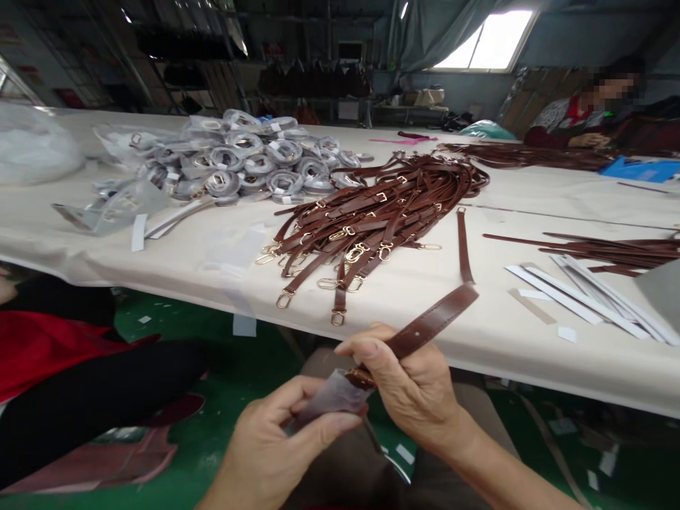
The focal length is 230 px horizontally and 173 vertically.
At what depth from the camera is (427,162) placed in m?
0.952

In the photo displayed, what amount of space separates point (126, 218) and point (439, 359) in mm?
761

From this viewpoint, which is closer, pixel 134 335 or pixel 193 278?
pixel 193 278

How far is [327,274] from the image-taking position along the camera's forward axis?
0.445m

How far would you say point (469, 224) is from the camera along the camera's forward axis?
1.986 ft

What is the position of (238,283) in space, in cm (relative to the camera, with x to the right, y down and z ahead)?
(-19.4, 7.4, 45.3)

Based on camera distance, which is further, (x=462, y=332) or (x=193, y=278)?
(x=193, y=278)

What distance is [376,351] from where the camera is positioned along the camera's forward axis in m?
0.159

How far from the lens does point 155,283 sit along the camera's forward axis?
0.529m

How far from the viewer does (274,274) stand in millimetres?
448

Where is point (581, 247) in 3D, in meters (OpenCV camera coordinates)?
(0.577, -0.022, 0.510)

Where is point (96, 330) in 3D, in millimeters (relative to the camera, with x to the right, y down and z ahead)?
(-757, 312, 766)

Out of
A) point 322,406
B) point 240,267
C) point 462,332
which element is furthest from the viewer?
point 240,267

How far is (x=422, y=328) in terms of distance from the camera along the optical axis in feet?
0.517

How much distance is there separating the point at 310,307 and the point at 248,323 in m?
0.189

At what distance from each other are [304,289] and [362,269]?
122 mm

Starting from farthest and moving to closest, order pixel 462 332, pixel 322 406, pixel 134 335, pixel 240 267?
pixel 134 335 > pixel 240 267 > pixel 462 332 > pixel 322 406

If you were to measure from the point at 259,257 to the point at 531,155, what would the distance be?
1.445 metres

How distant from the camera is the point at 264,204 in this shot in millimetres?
684

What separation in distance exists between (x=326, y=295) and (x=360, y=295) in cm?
6.3

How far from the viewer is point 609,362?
32.3 centimetres

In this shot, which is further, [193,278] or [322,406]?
[193,278]

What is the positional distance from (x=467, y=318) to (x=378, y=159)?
1032 mm
